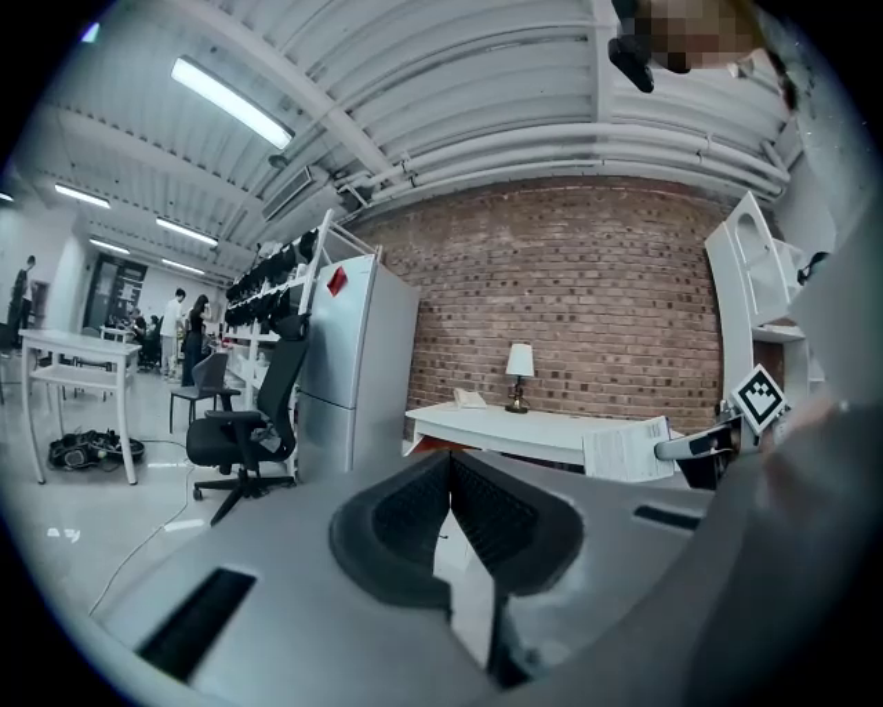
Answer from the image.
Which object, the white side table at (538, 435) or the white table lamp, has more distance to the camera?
white table lamp
